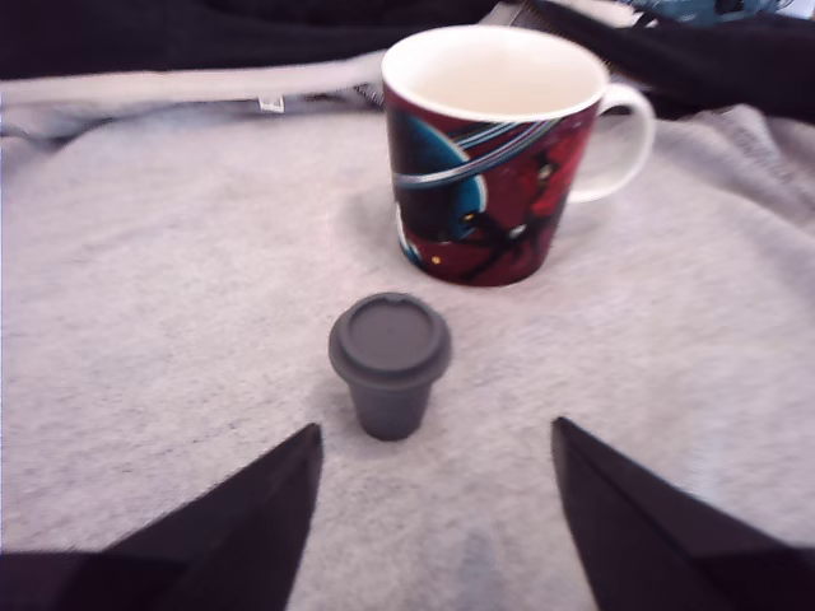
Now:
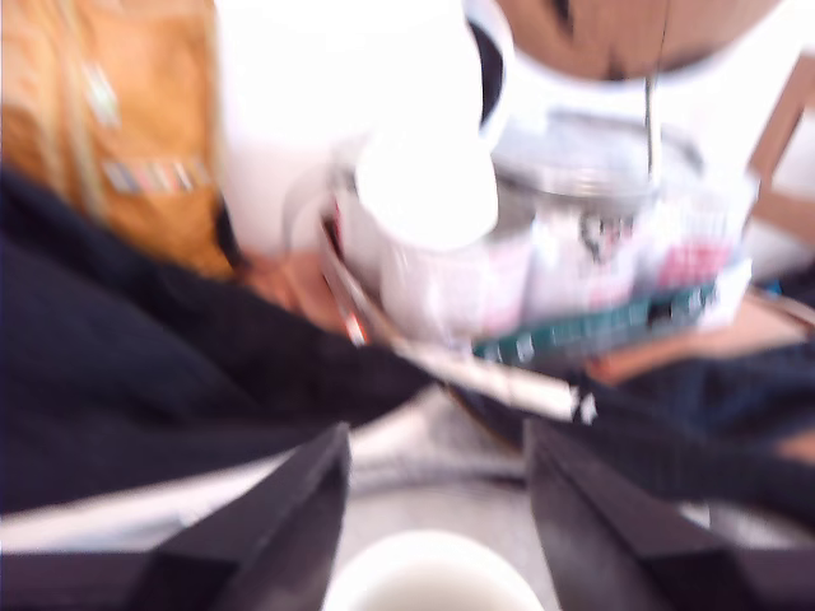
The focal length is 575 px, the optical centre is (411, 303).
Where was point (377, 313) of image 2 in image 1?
out of view
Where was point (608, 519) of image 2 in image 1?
on the gripper
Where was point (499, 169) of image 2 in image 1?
out of view
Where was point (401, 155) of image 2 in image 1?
out of view
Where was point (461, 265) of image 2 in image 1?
out of view
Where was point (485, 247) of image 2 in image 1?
out of view
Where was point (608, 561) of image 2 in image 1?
on the gripper
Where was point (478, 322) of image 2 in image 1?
out of view
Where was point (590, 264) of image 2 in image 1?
out of view
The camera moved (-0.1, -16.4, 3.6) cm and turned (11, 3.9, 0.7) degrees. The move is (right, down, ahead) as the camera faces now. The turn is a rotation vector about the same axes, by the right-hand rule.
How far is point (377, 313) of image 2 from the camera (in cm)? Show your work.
Match in image 1: out of view, so can't triangulate
Depth by eye ≈ 47.8 cm
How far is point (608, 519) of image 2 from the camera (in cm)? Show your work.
Match in image 1: it moves with the camera, so can't triangulate
Depth by eye ≈ 8.5 cm
